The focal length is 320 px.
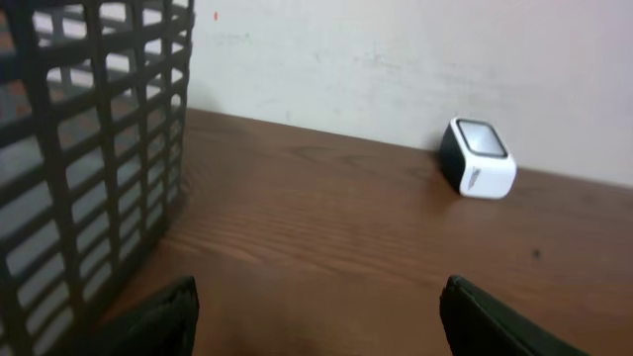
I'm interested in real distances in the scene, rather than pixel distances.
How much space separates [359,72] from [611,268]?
457mm

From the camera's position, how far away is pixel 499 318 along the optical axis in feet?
0.222

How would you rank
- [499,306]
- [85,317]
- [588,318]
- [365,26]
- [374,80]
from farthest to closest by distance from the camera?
[374,80] → [365,26] → [588,318] → [85,317] → [499,306]

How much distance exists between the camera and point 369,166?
0.532 m

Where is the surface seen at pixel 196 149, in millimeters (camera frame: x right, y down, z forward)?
(-183, -43, 479)

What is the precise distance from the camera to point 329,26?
531 mm

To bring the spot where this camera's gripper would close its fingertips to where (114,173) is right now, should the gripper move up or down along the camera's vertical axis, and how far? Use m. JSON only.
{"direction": "up", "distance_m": 0.037}

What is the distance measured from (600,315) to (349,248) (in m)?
0.272

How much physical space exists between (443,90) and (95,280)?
0.568 m

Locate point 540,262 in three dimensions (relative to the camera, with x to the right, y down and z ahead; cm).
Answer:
(27.4, 10.4, 39.4)

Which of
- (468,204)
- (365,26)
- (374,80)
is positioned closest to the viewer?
(468,204)

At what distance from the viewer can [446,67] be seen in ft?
1.825

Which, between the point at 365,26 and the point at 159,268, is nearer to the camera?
the point at 159,268

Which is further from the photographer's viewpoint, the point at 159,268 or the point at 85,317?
the point at 159,268

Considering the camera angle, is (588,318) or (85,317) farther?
(588,318)

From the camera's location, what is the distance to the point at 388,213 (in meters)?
0.427

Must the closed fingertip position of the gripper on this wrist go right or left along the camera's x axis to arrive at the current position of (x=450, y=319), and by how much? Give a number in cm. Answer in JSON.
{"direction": "right", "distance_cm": 3.8}

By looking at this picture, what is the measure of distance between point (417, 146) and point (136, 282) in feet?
1.714

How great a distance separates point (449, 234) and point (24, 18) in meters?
0.423

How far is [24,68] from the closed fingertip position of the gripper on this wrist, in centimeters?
12.7

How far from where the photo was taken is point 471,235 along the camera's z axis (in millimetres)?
416

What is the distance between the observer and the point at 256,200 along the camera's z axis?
15.77 inches

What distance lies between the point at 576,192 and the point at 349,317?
550 millimetres

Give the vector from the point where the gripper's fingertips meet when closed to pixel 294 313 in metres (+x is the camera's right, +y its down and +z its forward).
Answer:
(-0.020, 0.083, 0.181)

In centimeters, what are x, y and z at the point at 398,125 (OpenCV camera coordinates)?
(15.0, -10.1, 61.0)

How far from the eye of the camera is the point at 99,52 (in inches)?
5.83

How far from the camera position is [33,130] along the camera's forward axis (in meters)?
0.122
